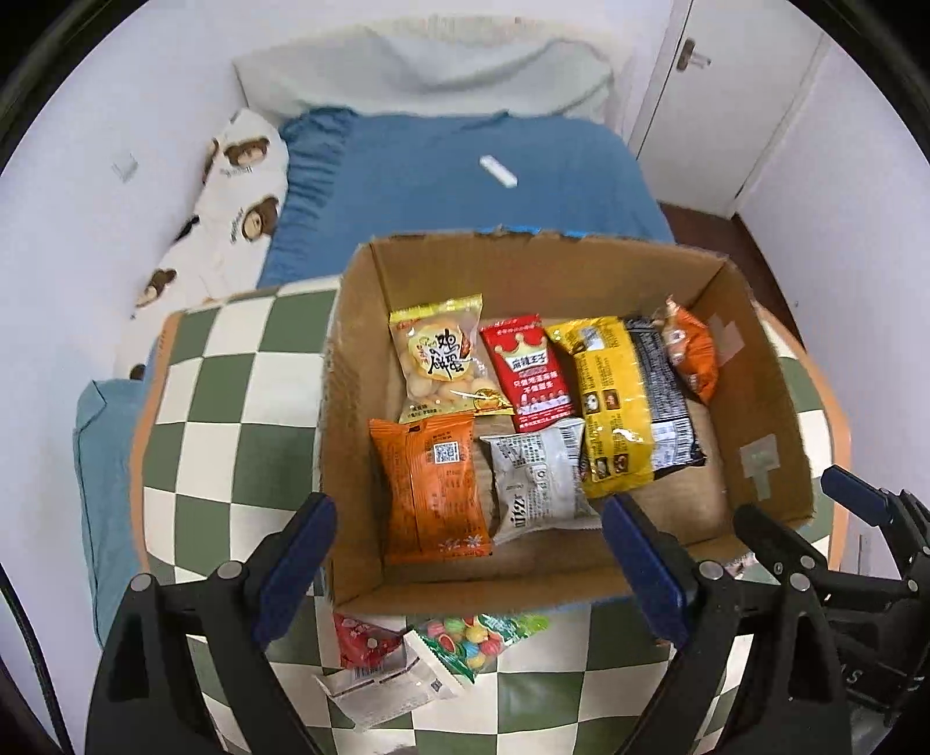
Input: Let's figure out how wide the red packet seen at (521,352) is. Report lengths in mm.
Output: 55 millimetres.
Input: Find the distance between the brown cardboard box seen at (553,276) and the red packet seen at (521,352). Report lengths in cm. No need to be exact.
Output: 7 centimetres.
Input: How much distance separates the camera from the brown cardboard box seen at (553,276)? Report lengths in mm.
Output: 289 millimetres.
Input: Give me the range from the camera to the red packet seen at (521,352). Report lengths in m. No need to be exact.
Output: 0.32 metres.
